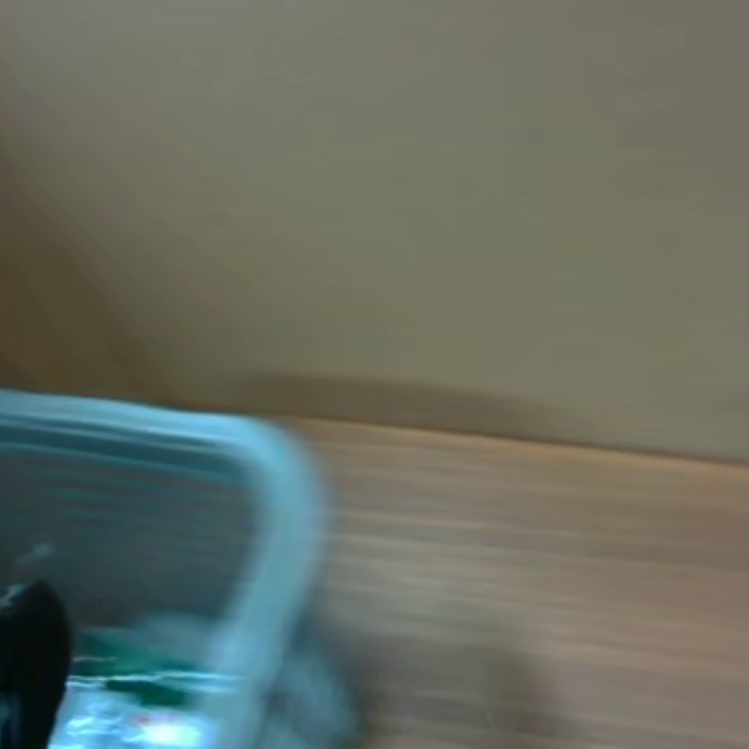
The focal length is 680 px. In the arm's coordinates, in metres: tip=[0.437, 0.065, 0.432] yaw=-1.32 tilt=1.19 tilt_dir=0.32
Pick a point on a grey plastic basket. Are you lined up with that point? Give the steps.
Grey plastic basket: at (145, 505)
Where the gripper would land if lowered straight down: below the image
Error right in the image: about -0.206 m
Error up in the image: about 0.171 m
Image right, in the arm's axes = (cos(yaw), sin(yaw)) = (cos(-1.32), sin(-1.32)) = (0.248, -0.969)
Image up, in the arm's axes = (-sin(yaw), cos(yaw)) = (0.969, 0.248)
Move = error right * image right + error up * image up = -0.206 * (0.248, -0.969) + 0.171 * (0.969, 0.248) = (0.115, 0.242) m
New position = tip + move = (0.437, 0.065) + (0.115, 0.242) = (0.552, 0.307) m
Distance to move = sqrt(0.115^2 + 0.242^2) = 0.268 m
Lined up (within 0.02 m)? 0.268 >= 0.02, so no
